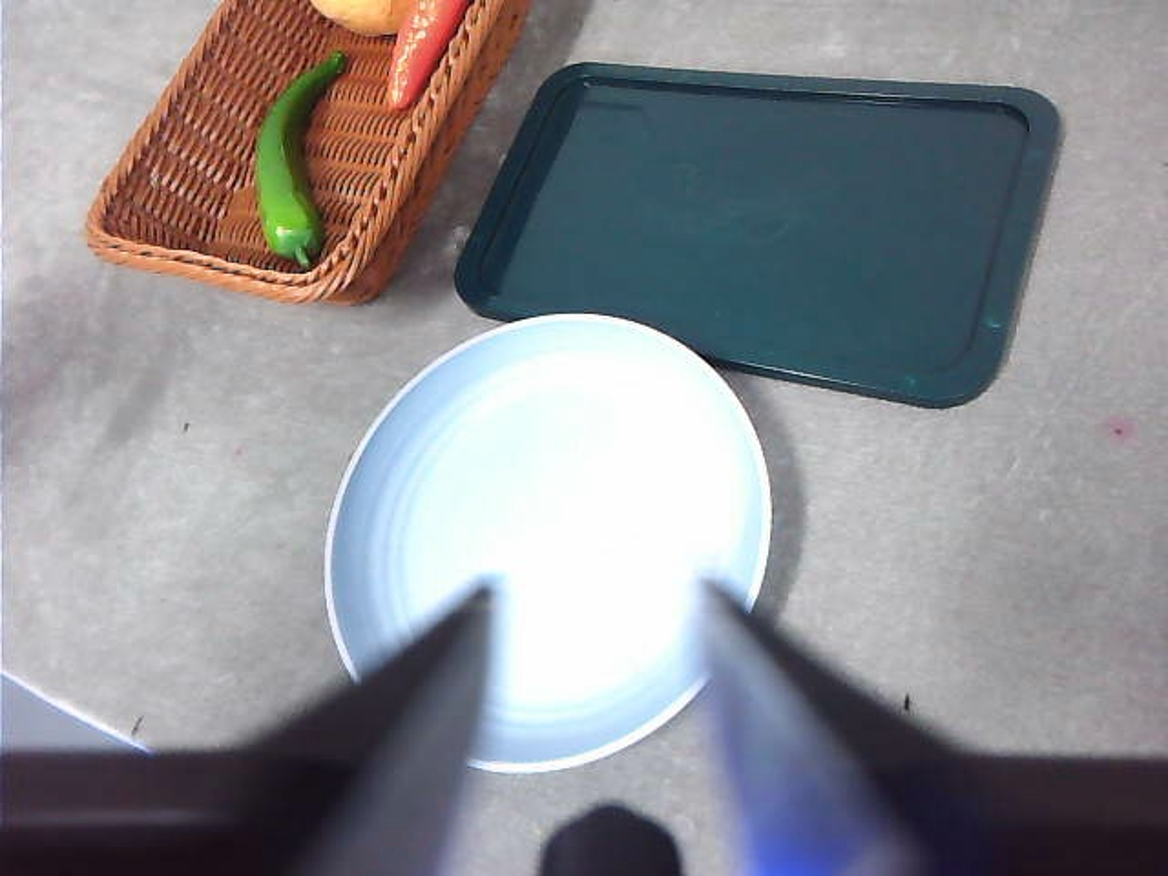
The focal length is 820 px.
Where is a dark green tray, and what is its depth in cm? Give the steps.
Position in the image: (767, 218)
Edges: (507, 156), (1029, 259)
Span in pixels = sqrt((1029 - 507)^2 + (259 - 156)^2) = 532 px
Physical span ≈ 27.0 cm
Distance = focal length * physical span / span in pixels = 820 * 27.0 / 532 = 41.6 cm
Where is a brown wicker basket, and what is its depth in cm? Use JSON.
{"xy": [172, 183], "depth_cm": 48.2}
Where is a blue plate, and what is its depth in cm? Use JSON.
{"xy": [548, 528], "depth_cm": 37.2}
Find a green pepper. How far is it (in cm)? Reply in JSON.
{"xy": [281, 172], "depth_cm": 45.5}
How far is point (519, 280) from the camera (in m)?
0.43
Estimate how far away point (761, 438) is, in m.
0.36
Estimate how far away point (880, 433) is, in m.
0.34
